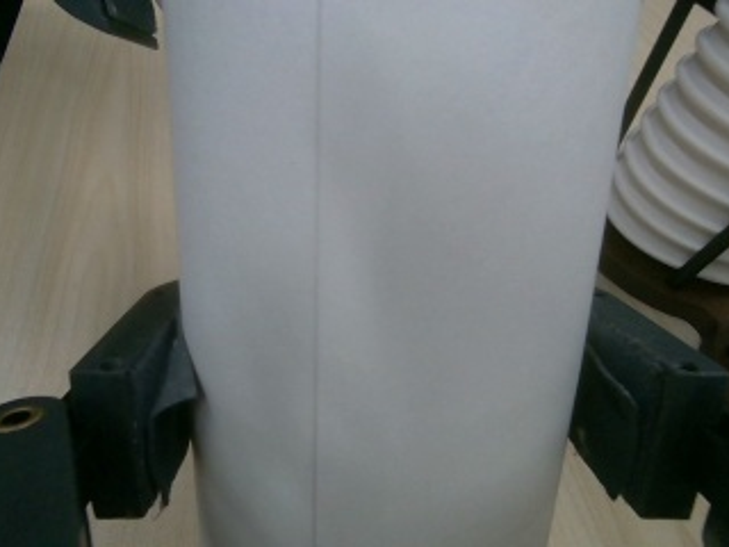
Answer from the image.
Relative to the camera, point <579, 140> sits at a depth of 0.055 m.
Relative to the camera, point <336, 493> sits at a depth of 0.060 m.
Relative to the camera, point <206, 354> sits at a depth of 0.063 m.
Relative to the camera, point <661, 504> sits at a depth of 0.068 m.
